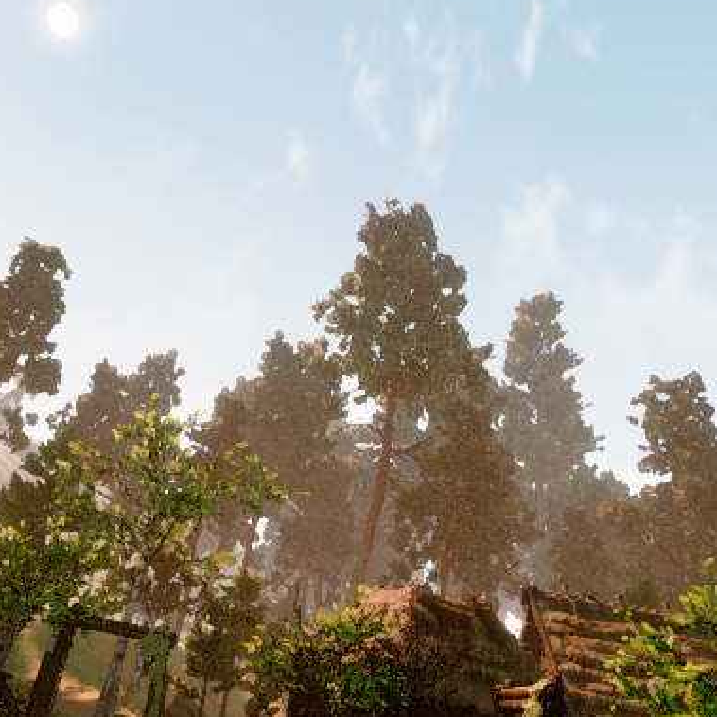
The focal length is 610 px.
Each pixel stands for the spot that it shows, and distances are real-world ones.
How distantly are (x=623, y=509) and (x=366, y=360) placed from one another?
28.6 m

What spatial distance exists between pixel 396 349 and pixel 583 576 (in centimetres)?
2847

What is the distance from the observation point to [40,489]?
3254cm

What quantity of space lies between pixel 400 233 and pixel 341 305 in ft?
51.6

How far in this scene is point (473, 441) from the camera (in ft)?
204

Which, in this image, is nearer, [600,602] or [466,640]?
[466,640]

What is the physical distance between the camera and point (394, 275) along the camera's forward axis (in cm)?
6907

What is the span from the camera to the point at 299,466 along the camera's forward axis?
229ft

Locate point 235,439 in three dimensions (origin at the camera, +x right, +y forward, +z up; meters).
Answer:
(-12.50, 58.80, -8.14)

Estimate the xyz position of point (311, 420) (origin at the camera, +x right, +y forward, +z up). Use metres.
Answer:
(-5.69, 67.23, -7.02)

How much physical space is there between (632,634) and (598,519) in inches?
1706

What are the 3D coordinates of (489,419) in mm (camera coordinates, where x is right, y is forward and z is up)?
(12485, 63685, -6165)

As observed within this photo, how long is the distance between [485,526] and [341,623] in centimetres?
4441

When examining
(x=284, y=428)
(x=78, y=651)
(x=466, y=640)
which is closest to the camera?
(x=466, y=640)

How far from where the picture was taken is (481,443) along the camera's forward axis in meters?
65.4

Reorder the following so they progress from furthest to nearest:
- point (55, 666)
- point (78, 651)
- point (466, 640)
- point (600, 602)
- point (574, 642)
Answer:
point (78, 651) → point (600, 602) → point (574, 642) → point (466, 640) → point (55, 666)

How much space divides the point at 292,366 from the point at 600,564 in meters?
37.3

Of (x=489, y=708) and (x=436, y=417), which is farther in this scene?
(x=436, y=417)

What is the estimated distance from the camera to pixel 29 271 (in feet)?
172

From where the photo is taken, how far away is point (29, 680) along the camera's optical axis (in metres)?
31.0

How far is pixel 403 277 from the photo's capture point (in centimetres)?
6995

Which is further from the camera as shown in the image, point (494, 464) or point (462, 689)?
point (494, 464)

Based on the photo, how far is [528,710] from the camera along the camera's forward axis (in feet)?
36.3
